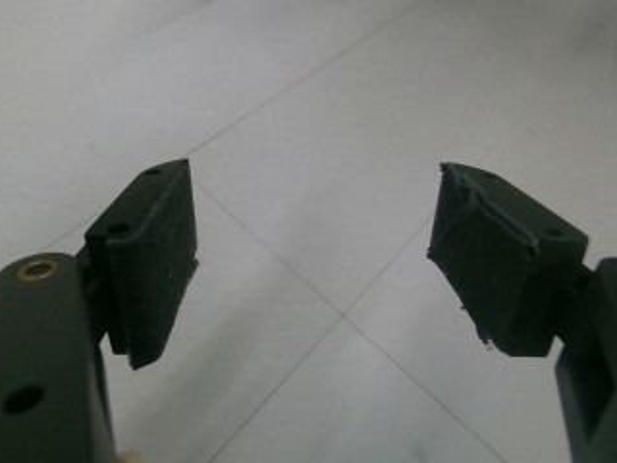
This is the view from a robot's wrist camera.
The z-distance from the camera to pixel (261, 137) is 0.182m.
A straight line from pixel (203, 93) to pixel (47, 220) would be 0.087m long.
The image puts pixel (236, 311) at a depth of 0.142m.
